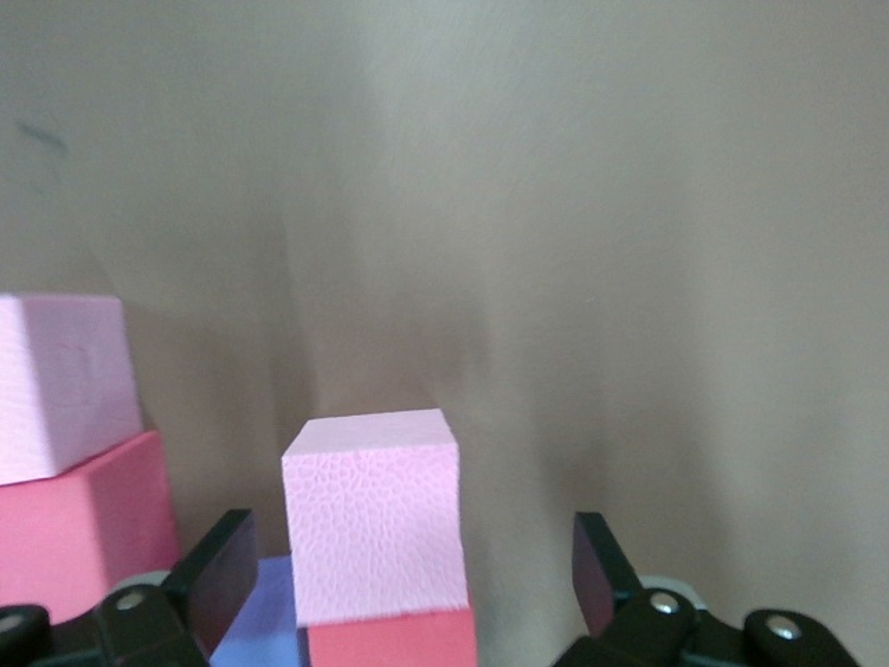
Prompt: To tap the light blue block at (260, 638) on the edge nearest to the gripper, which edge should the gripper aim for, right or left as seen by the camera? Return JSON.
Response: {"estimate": "right"}

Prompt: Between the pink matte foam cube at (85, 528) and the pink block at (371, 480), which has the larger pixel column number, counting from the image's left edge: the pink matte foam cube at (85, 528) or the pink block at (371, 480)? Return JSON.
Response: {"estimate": "the pink block"}

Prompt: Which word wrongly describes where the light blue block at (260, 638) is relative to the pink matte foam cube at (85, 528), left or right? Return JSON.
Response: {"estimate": "left"}

